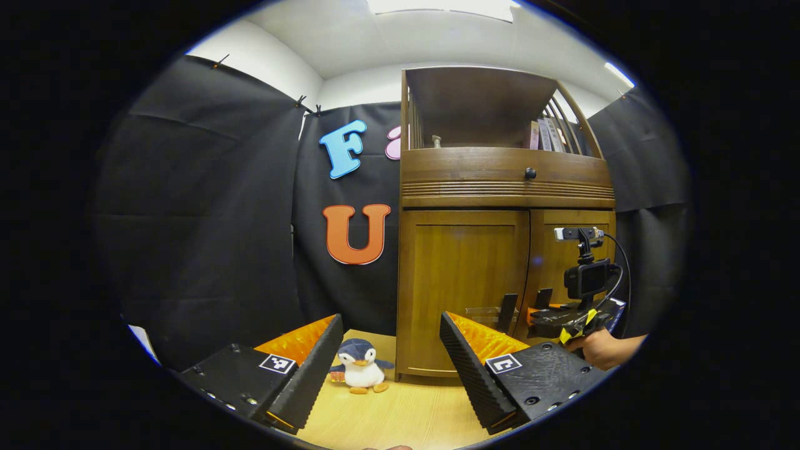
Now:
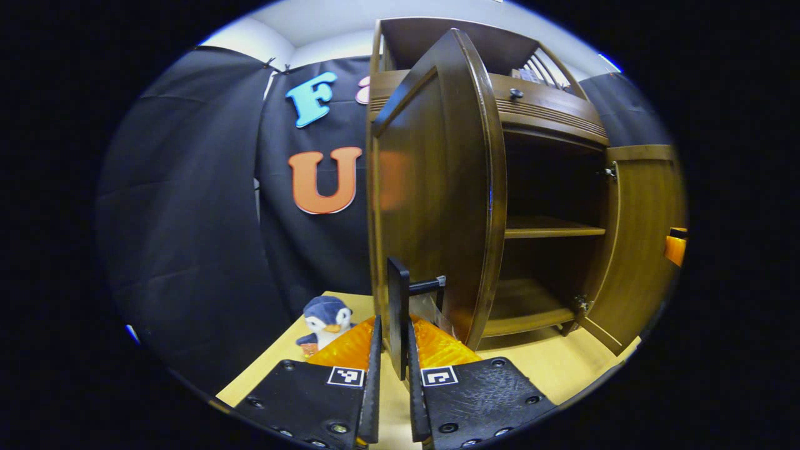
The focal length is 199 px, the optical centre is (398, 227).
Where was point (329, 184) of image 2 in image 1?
[359, 237]
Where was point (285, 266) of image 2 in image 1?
[314, 304]
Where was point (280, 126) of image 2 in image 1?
[314, 174]
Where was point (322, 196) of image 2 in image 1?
[353, 248]
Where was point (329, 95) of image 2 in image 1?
[360, 147]
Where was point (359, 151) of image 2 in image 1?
[388, 209]
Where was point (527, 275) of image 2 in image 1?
hidden
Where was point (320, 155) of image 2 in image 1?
[352, 209]
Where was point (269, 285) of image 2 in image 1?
[298, 320]
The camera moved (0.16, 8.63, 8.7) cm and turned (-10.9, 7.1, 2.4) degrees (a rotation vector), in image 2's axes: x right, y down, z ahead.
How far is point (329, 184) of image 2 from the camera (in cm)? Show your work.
In image 1: (359, 237)
Lens distortion: too large to triangulate
Depth ≈ 71.9 cm
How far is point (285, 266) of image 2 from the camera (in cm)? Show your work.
In image 1: (314, 304)
Lens distortion: too large to triangulate
Depth ≈ 76.4 cm
